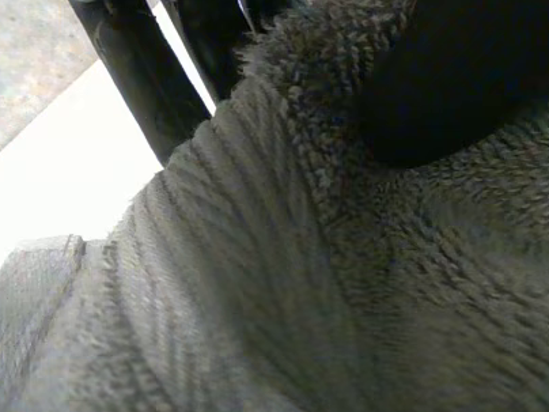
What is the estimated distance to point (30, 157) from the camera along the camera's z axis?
0.539m

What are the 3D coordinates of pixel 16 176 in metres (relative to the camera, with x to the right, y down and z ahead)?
(-0.240, -0.029, 0.525)

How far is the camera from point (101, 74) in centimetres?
58.7

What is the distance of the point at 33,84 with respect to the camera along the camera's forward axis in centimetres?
59.7

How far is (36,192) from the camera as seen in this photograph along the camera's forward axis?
0.482 metres

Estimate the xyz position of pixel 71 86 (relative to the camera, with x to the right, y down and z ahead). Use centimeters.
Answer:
(-22.5, -13.5, 61.2)

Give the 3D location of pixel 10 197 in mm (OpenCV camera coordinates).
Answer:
(-234, -8, 502)

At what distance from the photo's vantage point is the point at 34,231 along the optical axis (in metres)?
0.437

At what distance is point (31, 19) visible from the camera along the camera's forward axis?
582 mm

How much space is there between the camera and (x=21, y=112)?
0.597 meters

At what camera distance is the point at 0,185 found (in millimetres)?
532

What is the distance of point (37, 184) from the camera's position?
49.1cm
